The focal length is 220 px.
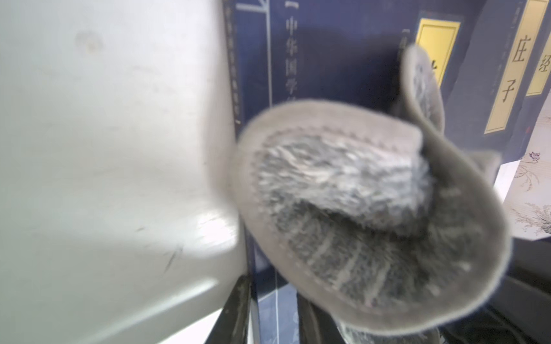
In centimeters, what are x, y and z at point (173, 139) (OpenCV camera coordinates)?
(-2.9, -0.9, 6.1)

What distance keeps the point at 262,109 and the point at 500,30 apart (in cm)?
15.7

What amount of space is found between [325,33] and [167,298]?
100 mm

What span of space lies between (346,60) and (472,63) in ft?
0.34

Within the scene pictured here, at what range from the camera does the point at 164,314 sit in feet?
0.26

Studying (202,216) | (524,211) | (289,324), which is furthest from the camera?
(524,211)

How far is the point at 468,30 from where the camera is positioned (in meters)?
0.10

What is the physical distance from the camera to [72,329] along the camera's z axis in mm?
64

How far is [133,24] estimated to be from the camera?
4.8cm

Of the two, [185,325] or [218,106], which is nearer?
[218,106]

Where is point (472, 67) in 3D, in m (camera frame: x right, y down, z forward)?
(0.114, -0.057, 0.122)

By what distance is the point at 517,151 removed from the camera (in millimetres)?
219

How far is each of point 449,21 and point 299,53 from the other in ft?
0.27

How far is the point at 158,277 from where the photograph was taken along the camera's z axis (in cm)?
7.4

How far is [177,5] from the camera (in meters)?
0.05

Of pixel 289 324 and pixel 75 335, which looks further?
pixel 289 324

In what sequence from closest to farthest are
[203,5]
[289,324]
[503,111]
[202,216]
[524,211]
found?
[203,5] < [202,216] < [289,324] < [503,111] < [524,211]

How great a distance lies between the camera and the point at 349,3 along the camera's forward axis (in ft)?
0.22

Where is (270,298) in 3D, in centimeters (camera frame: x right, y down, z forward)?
(-0.2, 5.4, 10.0)

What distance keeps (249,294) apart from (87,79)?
0.08 metres

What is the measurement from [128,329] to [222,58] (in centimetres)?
8.7

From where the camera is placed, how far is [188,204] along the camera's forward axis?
72 mm

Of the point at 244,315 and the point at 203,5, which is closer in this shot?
the point at 203,5
